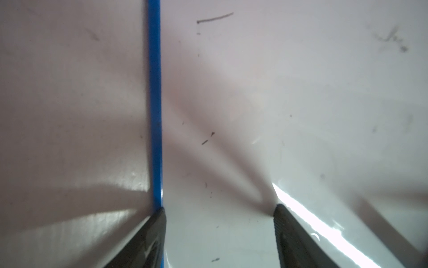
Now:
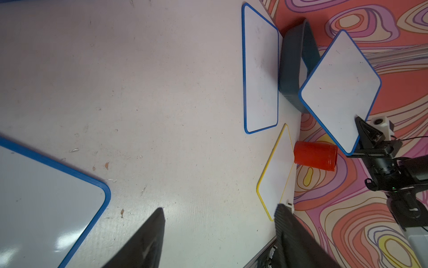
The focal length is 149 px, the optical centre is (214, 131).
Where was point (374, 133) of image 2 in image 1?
out of view
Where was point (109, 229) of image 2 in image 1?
out of view
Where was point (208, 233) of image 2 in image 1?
out of view
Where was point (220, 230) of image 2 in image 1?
out of view
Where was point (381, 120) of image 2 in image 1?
out of view
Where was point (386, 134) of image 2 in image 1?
out of view
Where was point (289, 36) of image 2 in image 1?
out of view
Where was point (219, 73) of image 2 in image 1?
out of view
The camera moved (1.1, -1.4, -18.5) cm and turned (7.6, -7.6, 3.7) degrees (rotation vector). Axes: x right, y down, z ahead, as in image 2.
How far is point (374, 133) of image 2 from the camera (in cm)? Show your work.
Match in image 1: out of view, so can't triangulate
Depth by eye ≈ 41.0 cm
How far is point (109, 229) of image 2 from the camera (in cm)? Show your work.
Match in image 1: out of view, so can't triangulate
Depth by eye ≈ 18.5 cm
